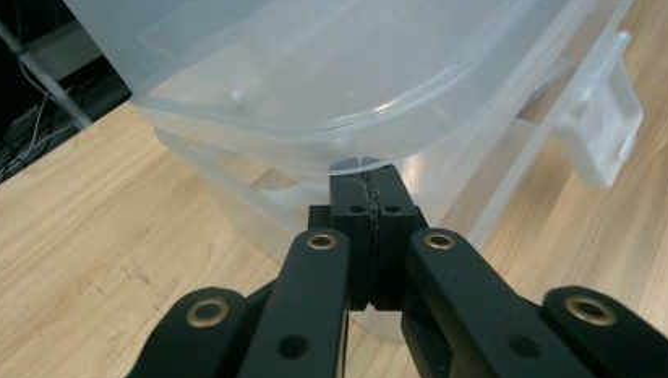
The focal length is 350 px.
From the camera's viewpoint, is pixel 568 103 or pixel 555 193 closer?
pixel 568 103

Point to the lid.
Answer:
(331,94)

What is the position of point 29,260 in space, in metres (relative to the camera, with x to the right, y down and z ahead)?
(-0.242, 0.057, 0.277)

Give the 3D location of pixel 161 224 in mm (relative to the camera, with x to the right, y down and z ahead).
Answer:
(-138, 29, 280)

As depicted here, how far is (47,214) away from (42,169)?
0.071 meters

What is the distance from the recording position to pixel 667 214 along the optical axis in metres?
0.223

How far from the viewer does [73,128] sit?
154.0 cm

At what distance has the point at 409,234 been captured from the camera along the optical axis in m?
0.086

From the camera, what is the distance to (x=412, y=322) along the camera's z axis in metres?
0.082

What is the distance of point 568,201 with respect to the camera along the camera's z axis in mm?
239

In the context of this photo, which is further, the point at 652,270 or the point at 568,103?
the point at 652,270

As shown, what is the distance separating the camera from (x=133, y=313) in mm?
235

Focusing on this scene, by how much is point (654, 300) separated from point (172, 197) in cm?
33.5

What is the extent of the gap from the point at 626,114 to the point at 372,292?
21.0 centimetres

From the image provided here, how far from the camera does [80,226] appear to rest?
0.292 m

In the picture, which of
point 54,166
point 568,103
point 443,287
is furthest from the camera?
point 54,166

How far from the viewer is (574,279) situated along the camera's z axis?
0.206 m

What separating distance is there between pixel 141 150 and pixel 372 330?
280mm
